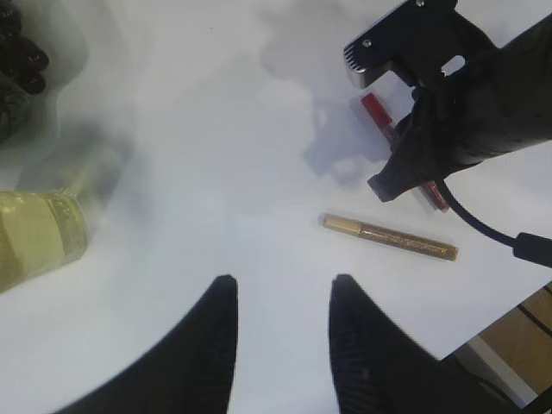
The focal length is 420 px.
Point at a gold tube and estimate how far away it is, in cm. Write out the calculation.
Pixel: (390, 237)
Edges: (320, 219), (456, 254)
Apparent size = √((456 - 320)² + (254 - 219)²) = 140 px
Real size ≈ 12.8 cm
Depth = focal length · real size / apparent size = 420 · 12.8 / 140 = 38.4 cm
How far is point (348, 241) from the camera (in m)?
0.390
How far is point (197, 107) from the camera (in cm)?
37.5
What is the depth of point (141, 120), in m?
0.368
